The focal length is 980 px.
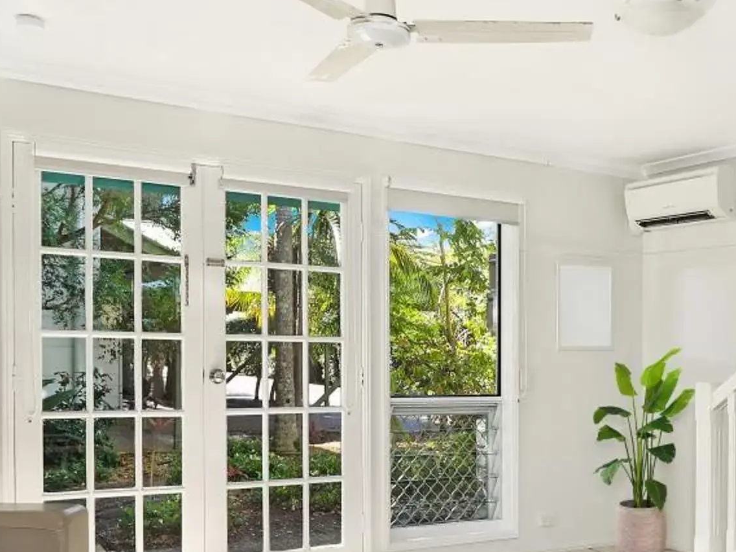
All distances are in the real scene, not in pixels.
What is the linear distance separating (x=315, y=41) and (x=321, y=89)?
687 mm

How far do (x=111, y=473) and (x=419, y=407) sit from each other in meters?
1.77

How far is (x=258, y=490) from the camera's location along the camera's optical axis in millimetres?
4954

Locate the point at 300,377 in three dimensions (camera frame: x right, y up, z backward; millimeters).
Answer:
(-330, -529, -5081)

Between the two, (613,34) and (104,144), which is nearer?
(613,34)

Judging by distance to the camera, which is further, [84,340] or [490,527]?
[490,527]

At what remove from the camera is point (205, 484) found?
15.6 feet

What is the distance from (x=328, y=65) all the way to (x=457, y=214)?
2.32 m

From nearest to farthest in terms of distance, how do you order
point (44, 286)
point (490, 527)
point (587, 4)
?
1. point (587, 4)
2. point (44, 286)
3. point (490, 527)

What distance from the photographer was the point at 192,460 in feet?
15.6

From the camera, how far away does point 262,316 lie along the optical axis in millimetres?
5011

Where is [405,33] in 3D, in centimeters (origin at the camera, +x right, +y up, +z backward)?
(12, 69, -291)

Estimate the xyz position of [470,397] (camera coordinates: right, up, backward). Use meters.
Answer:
(0.61, -0.72, -5.73)

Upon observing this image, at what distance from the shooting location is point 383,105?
4.83 meters

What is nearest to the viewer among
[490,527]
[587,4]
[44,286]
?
[587,4]

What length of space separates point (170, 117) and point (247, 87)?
0.42 m

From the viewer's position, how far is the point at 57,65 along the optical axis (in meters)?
4.41

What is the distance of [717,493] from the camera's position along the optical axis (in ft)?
13.8

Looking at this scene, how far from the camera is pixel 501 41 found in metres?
2.99

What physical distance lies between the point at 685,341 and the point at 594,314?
576 mm

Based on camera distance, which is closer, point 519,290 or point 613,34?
point 613,34

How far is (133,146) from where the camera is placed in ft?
15.4

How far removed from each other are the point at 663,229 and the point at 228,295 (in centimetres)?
271
